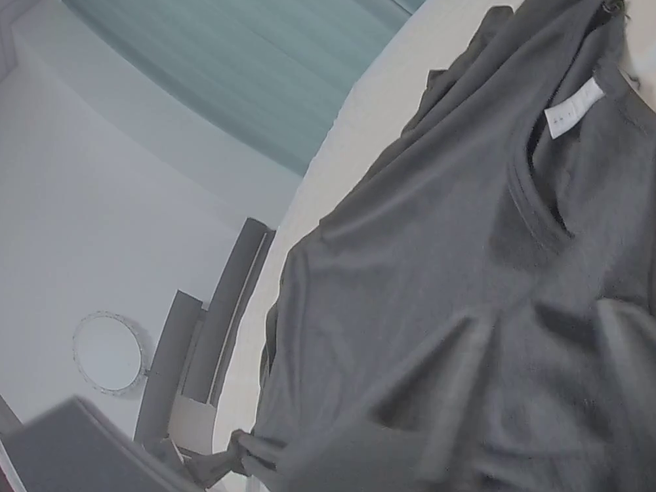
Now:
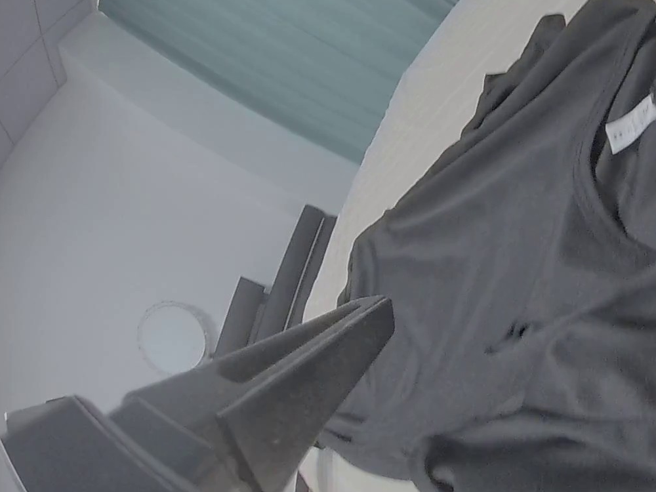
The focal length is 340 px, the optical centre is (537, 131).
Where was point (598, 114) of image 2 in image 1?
[540, 103]
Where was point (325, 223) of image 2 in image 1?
[266, 237]
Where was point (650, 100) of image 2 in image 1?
[593, 80]
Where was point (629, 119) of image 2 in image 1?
[571, 102]
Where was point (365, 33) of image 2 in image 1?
[318, 40]
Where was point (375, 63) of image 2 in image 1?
[327, 72]
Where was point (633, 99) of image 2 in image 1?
[577, 84]
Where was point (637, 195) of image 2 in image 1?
[577, 185]
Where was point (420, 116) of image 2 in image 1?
[366, 123]
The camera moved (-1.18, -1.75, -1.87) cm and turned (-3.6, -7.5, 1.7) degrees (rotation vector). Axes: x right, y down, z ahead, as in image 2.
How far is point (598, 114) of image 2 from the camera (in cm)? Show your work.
In image 1: (540, 103)
Lens distortion: small
Corrected for the turn = (540, 103) rotated by (3.6, 7.5, -1.7) degrees = (584, 80)
Disparity in y = 80 - 114 = -34 px
Pixels from centre = 80 - 131 = -51 px
Depth = (focal length · move down - pixels from centre · move ahead) / disparity = (340 · (-1.75) - (-51) · (-1.87)) / (-34) = (-595 - 95.37) / (-34) = -690.37 / (-34) = 20.3 cm
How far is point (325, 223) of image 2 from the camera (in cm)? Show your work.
In image 1: (266, 237)
Lens distortion: too large to triangulate
Depth by eye ≈ 214.5 cm
